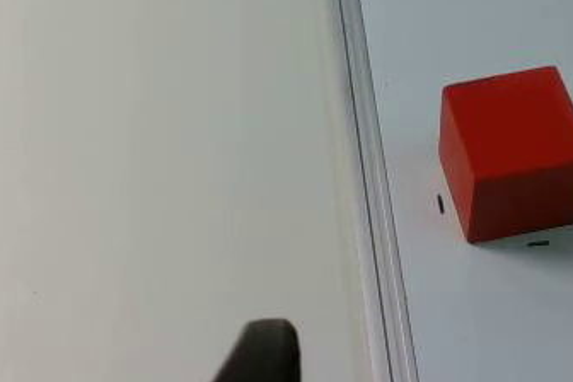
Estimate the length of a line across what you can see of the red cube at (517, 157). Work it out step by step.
Actual span ≈ 6.6 cm
Edge pixels: (502, 75), (531, 230)
Span in the image = √((531 - 502)² + (230 - 75)²) = 158 px
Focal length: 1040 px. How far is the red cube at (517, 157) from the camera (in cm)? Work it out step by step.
Depth = focal length · actual span / span in the image = 1040 · 6.6 / 158 = 43.4 cm
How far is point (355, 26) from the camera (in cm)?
52.4
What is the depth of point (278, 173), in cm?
46.7
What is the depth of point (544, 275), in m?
0.427
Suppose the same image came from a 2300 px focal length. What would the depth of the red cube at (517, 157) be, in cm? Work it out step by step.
Depth = focal length · actual span / span in the image = 2300 · 6.6 / 158 = 96.1 cm
